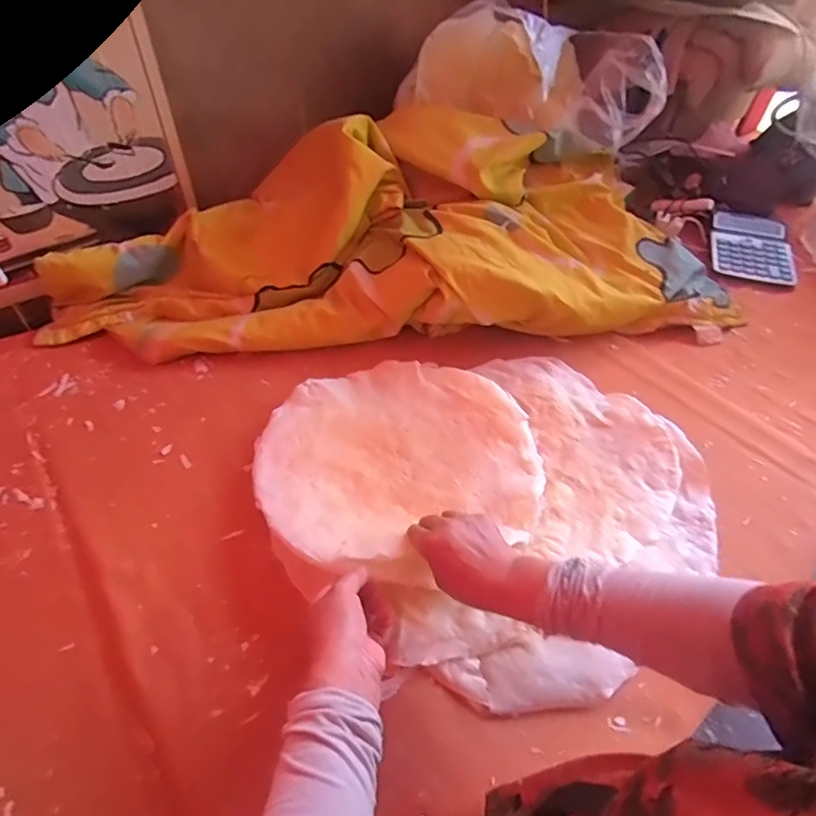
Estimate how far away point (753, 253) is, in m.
1.024
